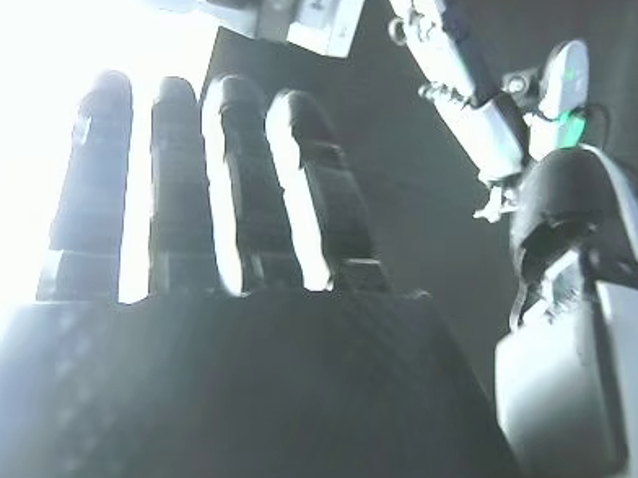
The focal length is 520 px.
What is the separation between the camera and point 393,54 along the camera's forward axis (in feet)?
2.933

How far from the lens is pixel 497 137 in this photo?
0.435 m

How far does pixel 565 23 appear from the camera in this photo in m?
0.826

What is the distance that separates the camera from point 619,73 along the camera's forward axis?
2.740 feet

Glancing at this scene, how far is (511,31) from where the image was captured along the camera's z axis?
85.1 centimetres
